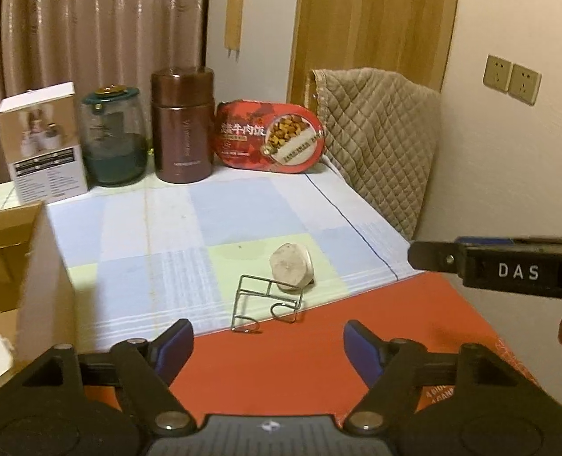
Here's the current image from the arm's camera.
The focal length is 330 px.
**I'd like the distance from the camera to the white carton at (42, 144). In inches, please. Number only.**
17

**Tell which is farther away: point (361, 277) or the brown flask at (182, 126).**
brown flask at (182, 126)

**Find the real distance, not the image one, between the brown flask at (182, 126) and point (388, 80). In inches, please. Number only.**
20

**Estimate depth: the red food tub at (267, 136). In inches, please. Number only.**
24

